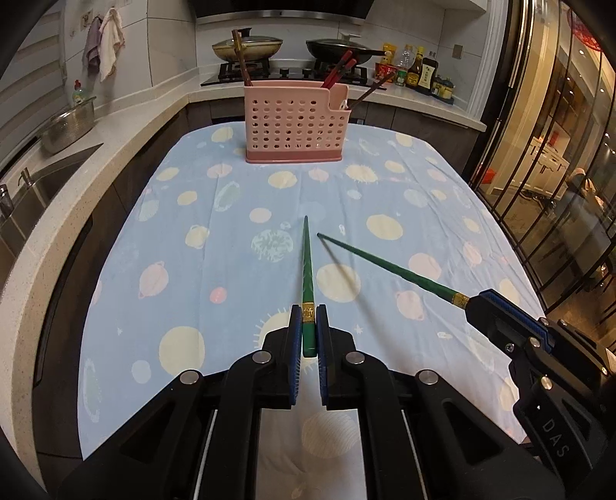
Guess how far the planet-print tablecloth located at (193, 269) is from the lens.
Maybe 9.8 in.
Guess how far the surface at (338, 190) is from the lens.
Maybe 14.6 in.
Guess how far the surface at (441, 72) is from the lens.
Maybe 38.3 in.
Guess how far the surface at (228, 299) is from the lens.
Maybe 9.2 in.
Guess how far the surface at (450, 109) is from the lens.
Maybe 32.0 in.
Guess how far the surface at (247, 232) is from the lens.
Maybe 11.6 in.
